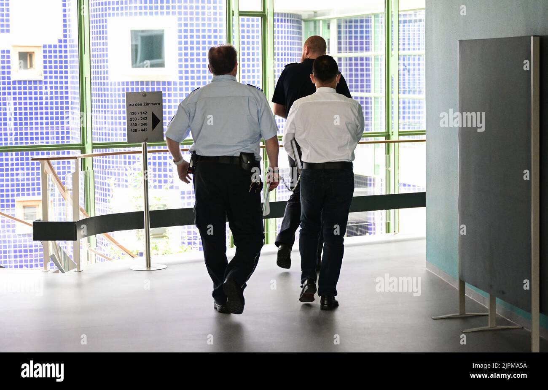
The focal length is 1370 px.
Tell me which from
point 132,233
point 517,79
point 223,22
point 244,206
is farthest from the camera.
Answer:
point 223,22

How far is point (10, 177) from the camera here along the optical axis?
13586mm

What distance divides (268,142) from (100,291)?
2.12 metres

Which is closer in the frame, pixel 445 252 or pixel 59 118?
pixel 445 252

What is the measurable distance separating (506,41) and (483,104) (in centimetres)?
53

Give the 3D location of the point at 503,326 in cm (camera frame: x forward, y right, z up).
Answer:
(735, 123, -70)

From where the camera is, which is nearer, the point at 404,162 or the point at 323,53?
the point at 323,53

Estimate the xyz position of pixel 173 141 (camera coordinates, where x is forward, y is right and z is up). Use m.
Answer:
(7.90, -0.58, 0.31)

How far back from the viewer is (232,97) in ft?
25.1

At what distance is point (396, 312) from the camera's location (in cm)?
805

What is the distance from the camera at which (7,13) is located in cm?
1370

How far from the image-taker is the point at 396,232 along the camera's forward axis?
1351 cm

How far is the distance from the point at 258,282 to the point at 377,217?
4187 mm

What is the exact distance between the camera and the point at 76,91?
13.9 m

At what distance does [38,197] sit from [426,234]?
4074 mm

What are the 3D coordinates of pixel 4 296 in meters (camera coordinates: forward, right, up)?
(9.15, -1.80, -0.67)

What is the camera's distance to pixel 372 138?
52.1 feet

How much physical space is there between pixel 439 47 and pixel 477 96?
251 centimetres

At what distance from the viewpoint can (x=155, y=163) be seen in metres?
13.1

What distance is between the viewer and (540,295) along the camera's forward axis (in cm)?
654

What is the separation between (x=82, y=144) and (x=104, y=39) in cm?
110

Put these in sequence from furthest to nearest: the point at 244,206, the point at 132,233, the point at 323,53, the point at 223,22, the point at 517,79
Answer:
the point at 223,22
the point at 132,233
the point at 323,53
the point at 244,206
the point at 517,79

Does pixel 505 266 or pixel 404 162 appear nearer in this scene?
pixel 505 266
